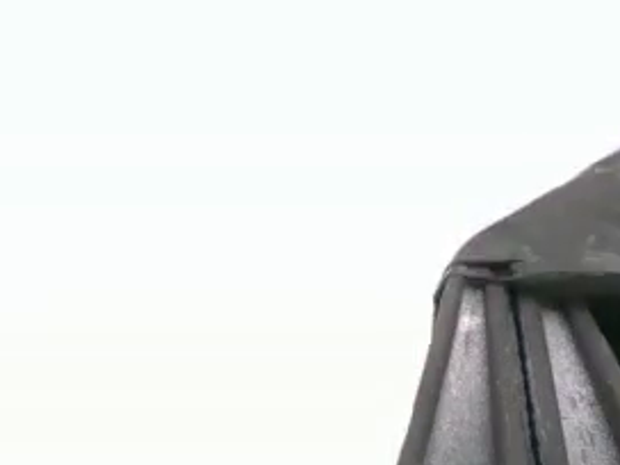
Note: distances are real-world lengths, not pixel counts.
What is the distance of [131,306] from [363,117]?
17.9 centimetres

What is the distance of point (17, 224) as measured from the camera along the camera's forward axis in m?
0.467

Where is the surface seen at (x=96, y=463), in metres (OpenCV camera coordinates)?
(-0.136, 0.151, 0.502)

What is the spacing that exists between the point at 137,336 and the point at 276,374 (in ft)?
0.289

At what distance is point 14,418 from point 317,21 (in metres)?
0.317

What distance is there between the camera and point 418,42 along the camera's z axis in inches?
16.44

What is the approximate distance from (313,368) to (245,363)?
42 millimetres

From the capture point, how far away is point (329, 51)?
423 millimetres

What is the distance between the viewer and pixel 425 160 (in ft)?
1.369

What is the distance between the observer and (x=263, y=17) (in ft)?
1.406

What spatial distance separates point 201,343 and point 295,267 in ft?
0.253

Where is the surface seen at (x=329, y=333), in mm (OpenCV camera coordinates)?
(12, 59, 431)

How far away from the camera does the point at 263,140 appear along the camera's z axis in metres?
0.430

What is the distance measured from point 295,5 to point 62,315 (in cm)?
23.1

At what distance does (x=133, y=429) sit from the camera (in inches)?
19.15

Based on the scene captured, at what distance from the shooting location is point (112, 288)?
464 millimetres

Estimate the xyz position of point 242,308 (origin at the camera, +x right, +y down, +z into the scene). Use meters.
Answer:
(-0.038, 0.045, 0.444)

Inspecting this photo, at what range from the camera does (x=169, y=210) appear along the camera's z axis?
446 mm
